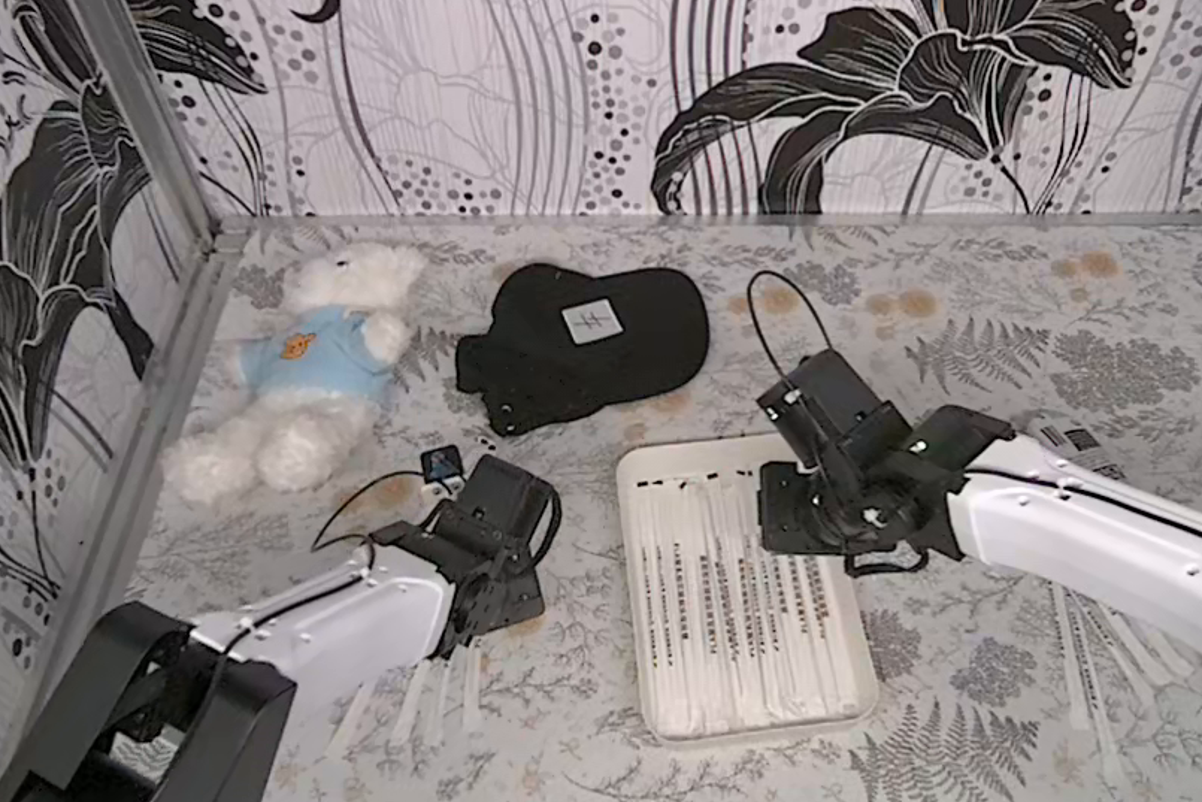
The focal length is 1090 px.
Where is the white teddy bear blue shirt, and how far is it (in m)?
(317, 375), 1.018 m
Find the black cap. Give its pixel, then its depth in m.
(557, 342), 1.087 m
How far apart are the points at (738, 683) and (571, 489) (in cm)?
24.1
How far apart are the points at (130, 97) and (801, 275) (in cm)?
71.8
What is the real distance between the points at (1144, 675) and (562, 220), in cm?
75.6
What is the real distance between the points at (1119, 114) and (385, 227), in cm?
82.3
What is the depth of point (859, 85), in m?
1.14
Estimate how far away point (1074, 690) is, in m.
0.89
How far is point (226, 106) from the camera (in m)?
1.16
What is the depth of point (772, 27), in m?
1.10
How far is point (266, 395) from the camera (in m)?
1.03
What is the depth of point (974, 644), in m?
0.92
